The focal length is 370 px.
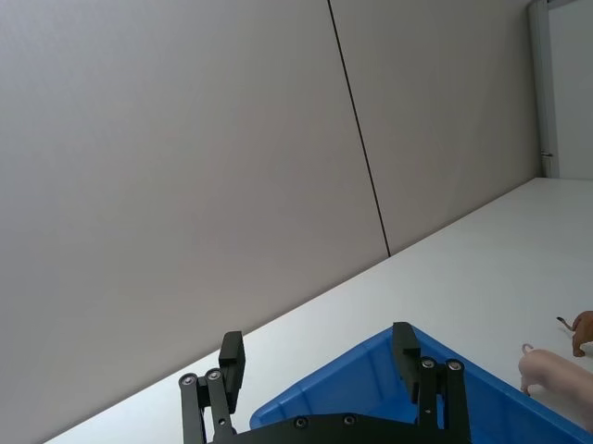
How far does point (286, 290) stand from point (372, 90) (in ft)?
1.154

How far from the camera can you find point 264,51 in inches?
19.95

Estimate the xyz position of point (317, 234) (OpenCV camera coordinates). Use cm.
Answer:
(3.1, 2.9, 58.6)

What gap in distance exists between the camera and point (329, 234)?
597 millimetres

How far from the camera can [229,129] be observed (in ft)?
1.639

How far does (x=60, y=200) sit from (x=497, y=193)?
2.512 feet

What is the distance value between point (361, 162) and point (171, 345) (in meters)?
0.401

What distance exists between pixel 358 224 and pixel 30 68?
0.485 meters

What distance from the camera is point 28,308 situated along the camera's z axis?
0.418 meters

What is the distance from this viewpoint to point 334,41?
550mm

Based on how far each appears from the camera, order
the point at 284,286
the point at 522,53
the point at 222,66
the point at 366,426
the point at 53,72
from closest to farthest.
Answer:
the point at 366,426 → the point at 53,72 → the point at 222,66 → the point at 284,286 → the point at 522,53

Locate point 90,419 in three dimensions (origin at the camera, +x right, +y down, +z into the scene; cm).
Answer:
(-26.3, 25.7, 45.7)

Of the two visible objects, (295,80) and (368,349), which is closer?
(368,349)

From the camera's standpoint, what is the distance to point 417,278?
0.561 m

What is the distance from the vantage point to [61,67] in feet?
1.331

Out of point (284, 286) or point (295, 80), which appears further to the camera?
point (284, 286)

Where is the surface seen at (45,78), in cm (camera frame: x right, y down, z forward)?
(-28.0, -15.4, 40.1)

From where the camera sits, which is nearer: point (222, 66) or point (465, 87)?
point (222, 66)

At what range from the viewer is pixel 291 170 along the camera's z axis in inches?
21.65

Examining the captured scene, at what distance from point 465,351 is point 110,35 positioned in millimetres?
544

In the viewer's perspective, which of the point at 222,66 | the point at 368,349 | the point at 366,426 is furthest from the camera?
the point at 222,66

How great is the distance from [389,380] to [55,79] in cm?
48.3

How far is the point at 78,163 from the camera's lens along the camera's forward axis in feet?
1.391
